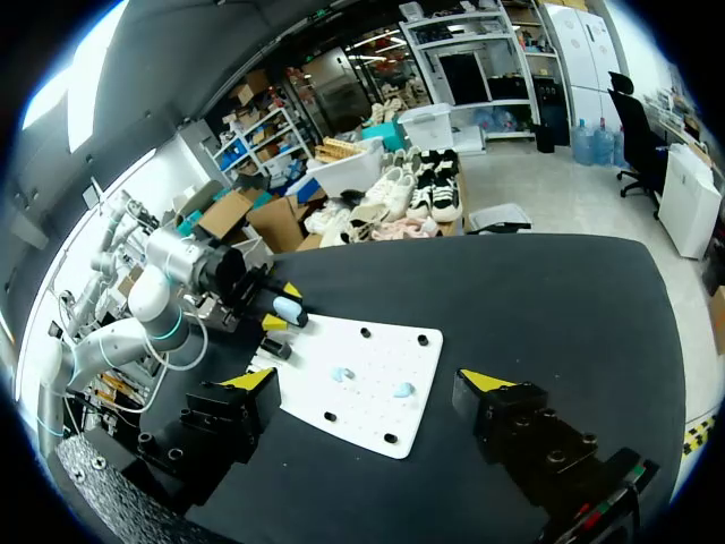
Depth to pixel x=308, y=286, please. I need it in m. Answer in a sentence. The camera is 0.460 metres from pixel x=308, y=286.
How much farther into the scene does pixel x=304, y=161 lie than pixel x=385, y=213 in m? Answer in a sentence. Pixel x=304, y=161 is 2.340 metres farther back.
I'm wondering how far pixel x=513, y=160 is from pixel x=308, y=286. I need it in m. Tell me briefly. About 2.521 metres.
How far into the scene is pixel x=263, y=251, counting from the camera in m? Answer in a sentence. I'd estimate 0.554 metres.
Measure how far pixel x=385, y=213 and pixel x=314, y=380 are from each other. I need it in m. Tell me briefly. 0.711 metres
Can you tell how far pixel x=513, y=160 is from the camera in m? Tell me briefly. Approximately 1.893 metres.
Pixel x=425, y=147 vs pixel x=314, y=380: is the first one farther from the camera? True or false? true
